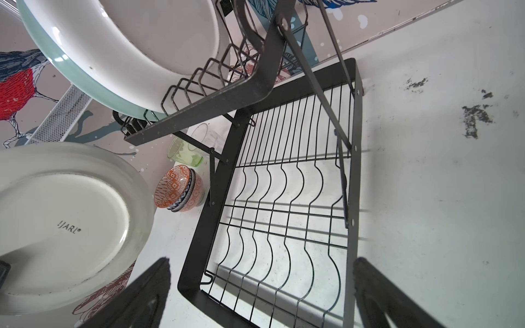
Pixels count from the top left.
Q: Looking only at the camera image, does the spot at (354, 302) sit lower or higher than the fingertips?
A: Lower
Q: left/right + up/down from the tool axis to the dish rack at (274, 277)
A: Right: 1in, then down: 8in
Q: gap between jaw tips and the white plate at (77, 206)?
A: 10in
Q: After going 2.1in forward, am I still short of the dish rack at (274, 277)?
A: Yes
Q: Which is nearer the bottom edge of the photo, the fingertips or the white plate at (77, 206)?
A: The fingertips
